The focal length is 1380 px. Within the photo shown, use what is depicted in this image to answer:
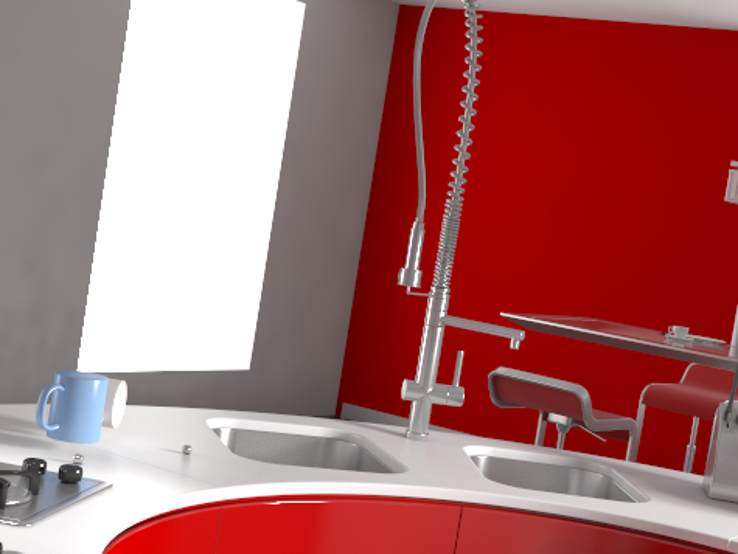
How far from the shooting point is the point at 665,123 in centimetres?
756

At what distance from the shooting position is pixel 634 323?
7602 mm

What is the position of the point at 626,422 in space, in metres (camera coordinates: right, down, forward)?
(0.91, 0.52, 4.79)

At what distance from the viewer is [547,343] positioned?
791cm

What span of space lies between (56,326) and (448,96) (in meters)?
2.87

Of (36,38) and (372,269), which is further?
(372,269)

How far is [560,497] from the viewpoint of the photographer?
2.39 meters

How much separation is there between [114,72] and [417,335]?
2.58m

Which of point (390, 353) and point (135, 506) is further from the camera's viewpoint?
point (390, 353)

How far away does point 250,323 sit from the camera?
26.2 ft

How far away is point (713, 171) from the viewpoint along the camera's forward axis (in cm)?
738

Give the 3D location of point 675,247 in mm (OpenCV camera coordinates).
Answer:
(1687, -165, 7487)

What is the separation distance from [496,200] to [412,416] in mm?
5451

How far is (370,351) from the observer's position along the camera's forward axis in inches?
339

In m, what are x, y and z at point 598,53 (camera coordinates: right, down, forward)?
(1.31, -1.28, 7.81)

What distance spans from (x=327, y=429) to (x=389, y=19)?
6.08 metres

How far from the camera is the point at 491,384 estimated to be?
15.7 feet

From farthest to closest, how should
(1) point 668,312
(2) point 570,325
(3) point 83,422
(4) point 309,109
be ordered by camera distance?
1. (4) point 309,109
2. (1) point 668,312
3. (2) point 570,325
4. (3) point 83,422

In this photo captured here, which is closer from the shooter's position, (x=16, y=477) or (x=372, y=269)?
(x=16, y=477)

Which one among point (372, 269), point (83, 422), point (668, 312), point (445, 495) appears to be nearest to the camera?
point (83, 422)

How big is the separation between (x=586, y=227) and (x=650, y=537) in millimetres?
5601

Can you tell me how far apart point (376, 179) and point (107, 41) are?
234 centimetres

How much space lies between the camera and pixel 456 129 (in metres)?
8.33
